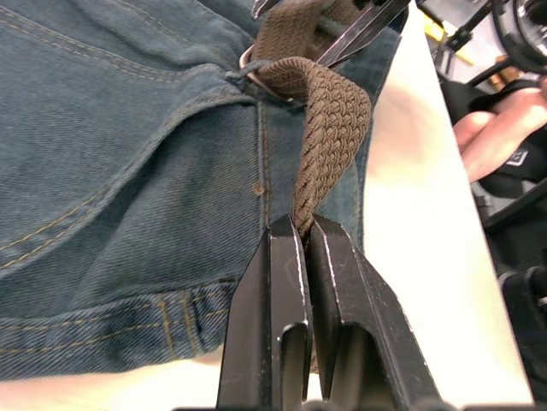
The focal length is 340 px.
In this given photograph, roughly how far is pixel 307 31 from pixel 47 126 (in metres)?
0.144

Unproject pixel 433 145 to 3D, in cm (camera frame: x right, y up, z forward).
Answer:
(13.4, 4.8, 28.2)

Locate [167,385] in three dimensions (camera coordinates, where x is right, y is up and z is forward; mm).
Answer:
(-36, -62, 112)

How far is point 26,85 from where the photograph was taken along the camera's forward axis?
143 millimetres

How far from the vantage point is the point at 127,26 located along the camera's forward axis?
18.2 cm

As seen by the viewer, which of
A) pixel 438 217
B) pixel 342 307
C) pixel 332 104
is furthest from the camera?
pixel 438 217

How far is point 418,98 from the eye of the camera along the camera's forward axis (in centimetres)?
31.3

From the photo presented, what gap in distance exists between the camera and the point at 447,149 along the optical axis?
287 mm

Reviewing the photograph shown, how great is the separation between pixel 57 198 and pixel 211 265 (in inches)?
2.46

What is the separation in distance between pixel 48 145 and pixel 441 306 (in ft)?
0.700

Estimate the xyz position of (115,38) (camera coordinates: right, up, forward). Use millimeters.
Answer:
(-85, 88, 179)

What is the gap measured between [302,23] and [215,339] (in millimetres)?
172

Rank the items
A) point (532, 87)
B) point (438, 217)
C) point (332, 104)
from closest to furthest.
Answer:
point (332, 104)
point (438, 217)
point (532, 87)

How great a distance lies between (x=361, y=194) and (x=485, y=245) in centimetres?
11.7

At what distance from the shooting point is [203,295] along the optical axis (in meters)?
0.119

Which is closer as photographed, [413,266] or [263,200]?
[263,200]

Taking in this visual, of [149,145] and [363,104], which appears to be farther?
[149,145]

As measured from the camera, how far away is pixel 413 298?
187 mm

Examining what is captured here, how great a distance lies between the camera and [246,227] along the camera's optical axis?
141 millimetres

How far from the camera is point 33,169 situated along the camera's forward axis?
0.415ft

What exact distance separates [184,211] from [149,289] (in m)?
0.032

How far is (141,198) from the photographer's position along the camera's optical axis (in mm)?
130

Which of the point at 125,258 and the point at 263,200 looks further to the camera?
the point at 263,200
